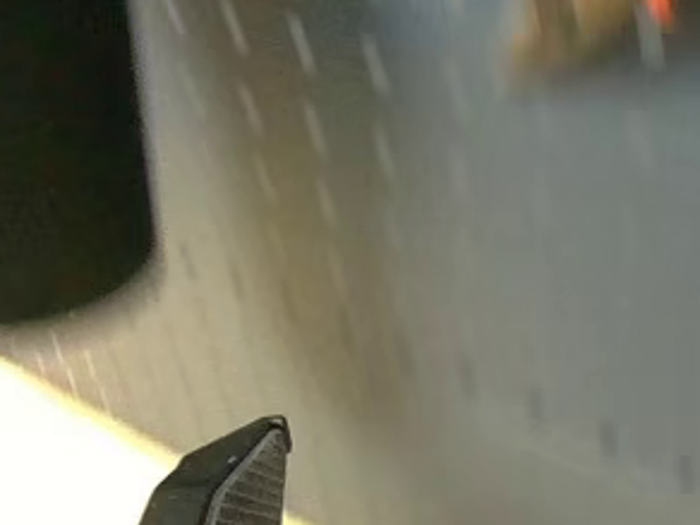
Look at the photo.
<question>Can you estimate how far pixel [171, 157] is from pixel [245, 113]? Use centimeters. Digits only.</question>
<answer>4.9</answer>
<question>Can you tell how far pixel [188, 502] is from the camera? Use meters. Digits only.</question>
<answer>0.101</answer>
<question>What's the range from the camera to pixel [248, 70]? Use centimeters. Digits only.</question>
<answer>30.4</answer>
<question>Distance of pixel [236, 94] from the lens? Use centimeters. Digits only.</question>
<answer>31.3</answer>
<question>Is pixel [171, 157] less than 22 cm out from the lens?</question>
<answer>no</answer>
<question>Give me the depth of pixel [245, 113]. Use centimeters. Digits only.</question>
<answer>31.5</answer>
